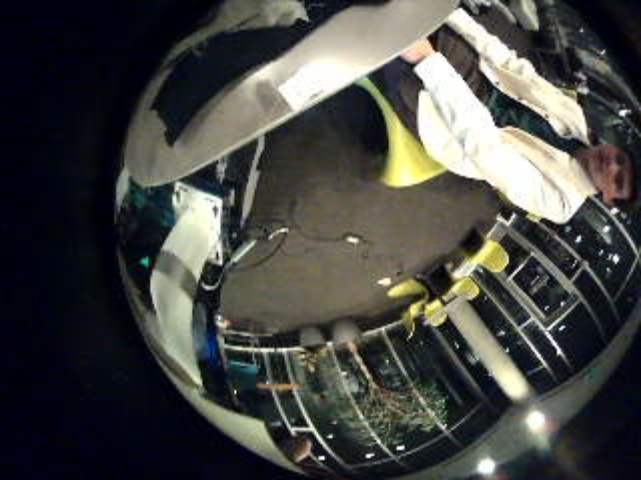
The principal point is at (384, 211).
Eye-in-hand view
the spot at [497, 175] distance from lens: 0.3 meters.
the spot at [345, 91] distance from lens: 0.7 meters.
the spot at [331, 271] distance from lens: 1.4 meters.
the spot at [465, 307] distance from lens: 2.7 meters.
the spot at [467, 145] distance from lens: 0.3 meters.
